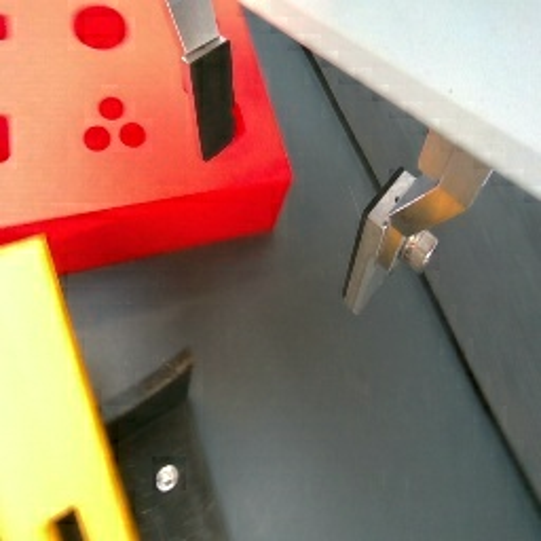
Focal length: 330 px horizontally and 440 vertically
Checking: how far is the spot at column 214, row 212 from my camera right now?
Answer:
21.9 cm.
farther from camera: the spot at column 440, row 201 than the spot at column 174, row 392?
Answer:
No.
farther from camera: the spot at column 222, row 290 than the spot at column 256, row 455?
Answer:
Yes.
Looking at this photo, what's the depth of the spot at column 134, row 311?
Answer:
21.6 cm.
How far off is the spot at column 504, row 182 from whoever took this picture?
Answer:
25.3 cm.
Q: distance between the spot at column 174, row 392 and the spot at column 134, row 311?
Answer:
7.2 cm.
